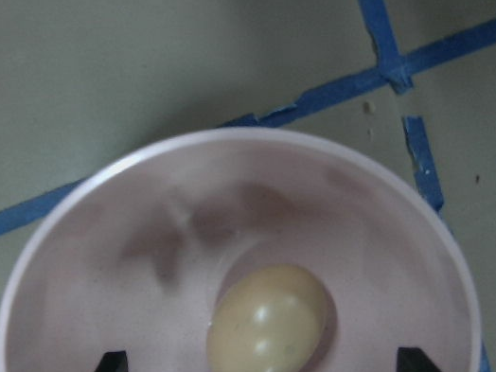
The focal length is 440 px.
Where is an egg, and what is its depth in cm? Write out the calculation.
Position in the image: (267, 323)
Edges: (228, 290), (303, 366)
Size in the image = √((303 - 228)² + (366 - 290)²) = 107 px
Actual size ≈ 4.4 cm
Depth = focal length × actual size / size in the image = 440 × 4.4 / 107 = 18.1 cm
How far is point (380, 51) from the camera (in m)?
0.177
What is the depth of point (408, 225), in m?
0.166
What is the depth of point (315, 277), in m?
0.187
